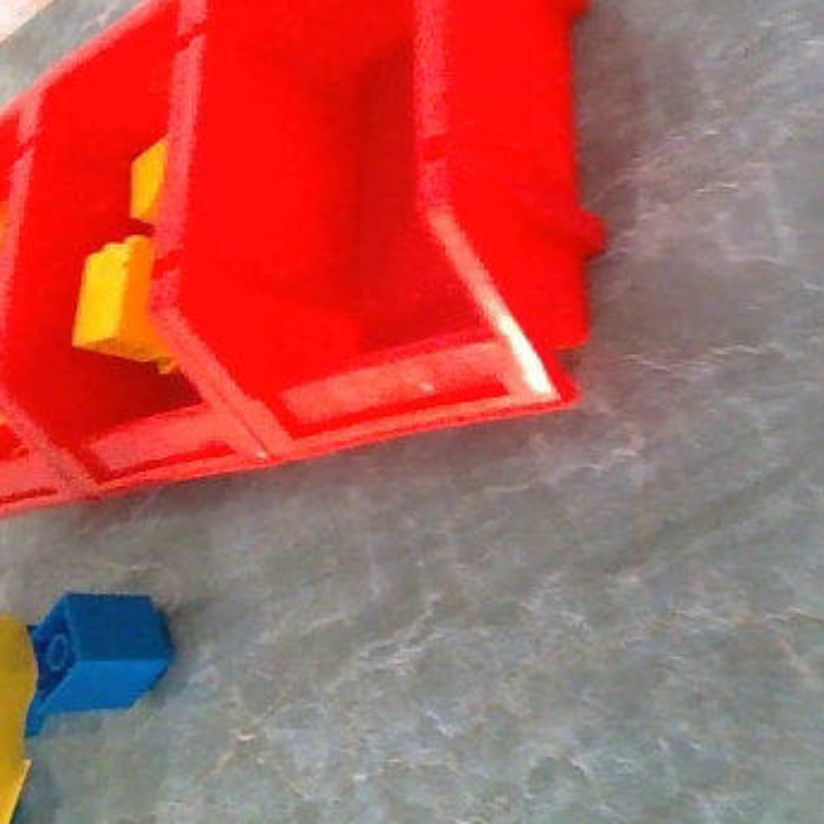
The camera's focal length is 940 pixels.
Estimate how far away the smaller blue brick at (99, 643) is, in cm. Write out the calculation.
Actual span: about 4.4 cm
Edge pixels: (99, 595), (99, 710)
Span in pixels = 710 - 595 = 115 px
Distance from the camera = focal length * actual span / span in pixels = 940 * 4.4 / 115 = 36.0 cm
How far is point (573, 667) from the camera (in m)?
0.26
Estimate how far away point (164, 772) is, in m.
0.36
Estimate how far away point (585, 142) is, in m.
0.31
